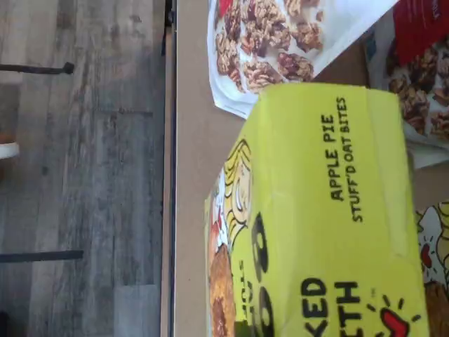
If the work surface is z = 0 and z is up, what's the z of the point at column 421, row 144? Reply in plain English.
The point at column 421, row 144 is 3.0 cm above the work surface.
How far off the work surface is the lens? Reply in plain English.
The camera is 26.9 cm above the work surface.
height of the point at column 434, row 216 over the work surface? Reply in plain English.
Relative to the work surface, the height of the point at column 434, row 216 is 7.8 cm.
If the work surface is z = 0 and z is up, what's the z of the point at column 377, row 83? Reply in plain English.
Measured up from the work surface, the point at column 377, row 83 is at 1.8 cm.
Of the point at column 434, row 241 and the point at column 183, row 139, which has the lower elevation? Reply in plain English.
Of the point at column 434, row 241 and the point at column 183, row 139, the point at column 183, row 139 is lower.
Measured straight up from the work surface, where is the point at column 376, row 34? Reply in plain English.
Relative to the work surface, the height of the point at column 376, row 34 is 2.8 cm.
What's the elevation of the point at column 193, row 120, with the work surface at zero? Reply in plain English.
Relative to the work surface, the height of the point at column 193, row 120 is 0.0 cm.
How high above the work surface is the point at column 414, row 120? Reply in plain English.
Relative to the work surface, the height of the point at column 414, row 120 is 4.6 cm.
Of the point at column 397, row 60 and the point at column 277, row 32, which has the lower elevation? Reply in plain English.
Of the point at column 397, row 60 and the point at column 277, row 32, the point at column 397, row 60 is lower.
